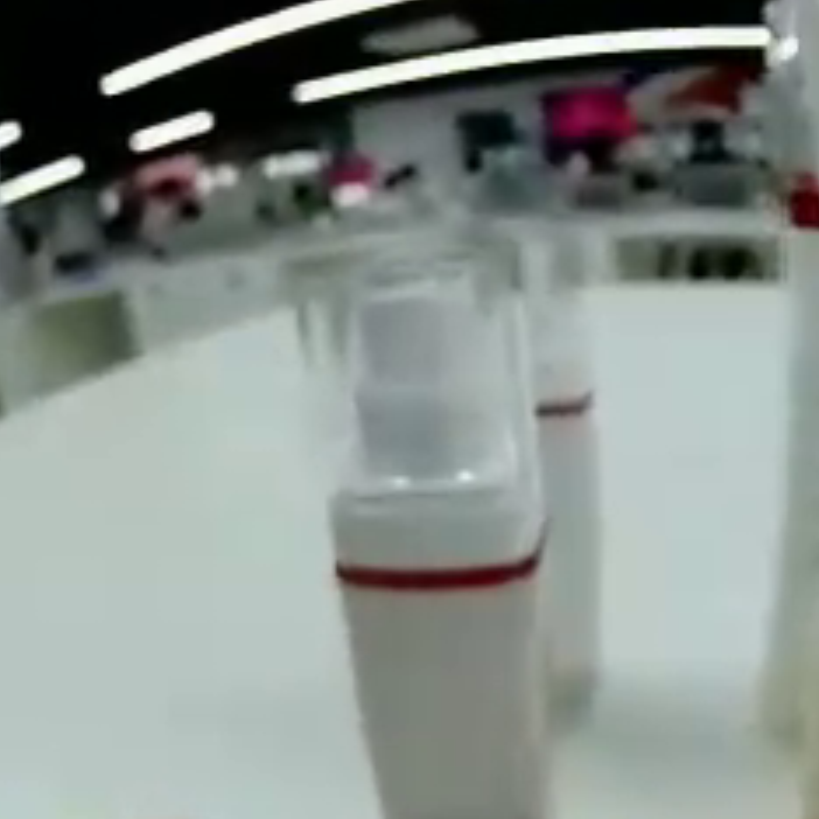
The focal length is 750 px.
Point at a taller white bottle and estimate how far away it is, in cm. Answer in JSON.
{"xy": [411, 337], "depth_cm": 9.4}
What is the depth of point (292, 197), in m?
4.345
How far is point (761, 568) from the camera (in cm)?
24.2
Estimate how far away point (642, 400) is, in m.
0.440
